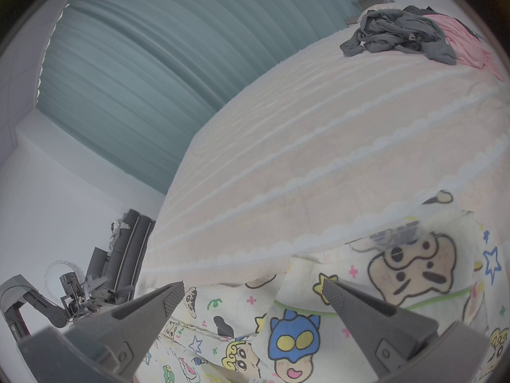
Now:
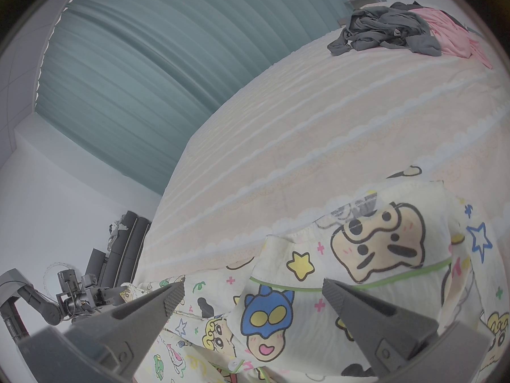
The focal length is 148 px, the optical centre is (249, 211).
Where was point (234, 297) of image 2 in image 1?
[256, 318]
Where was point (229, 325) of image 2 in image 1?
[254, 349]
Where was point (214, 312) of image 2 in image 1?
[234, 333]
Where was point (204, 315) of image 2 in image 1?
[220, 333]
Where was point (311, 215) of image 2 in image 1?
[339, 233]
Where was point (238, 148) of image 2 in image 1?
[248, 151]
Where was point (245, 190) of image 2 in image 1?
[260, 198]
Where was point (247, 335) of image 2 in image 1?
[275, 360]
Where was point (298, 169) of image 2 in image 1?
[321, 179]
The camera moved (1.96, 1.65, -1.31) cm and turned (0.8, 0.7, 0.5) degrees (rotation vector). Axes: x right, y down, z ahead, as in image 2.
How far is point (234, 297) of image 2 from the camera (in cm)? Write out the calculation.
Same point in image 1: (256, 318)
Lens distortion: too large to triangulate
Estimated depth ~ 12.8 cm
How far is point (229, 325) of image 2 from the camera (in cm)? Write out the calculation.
Same point in image 1: (254, 349)
Lens distortion: too large to triangulate
Estimated depth ~ 10.0 cm
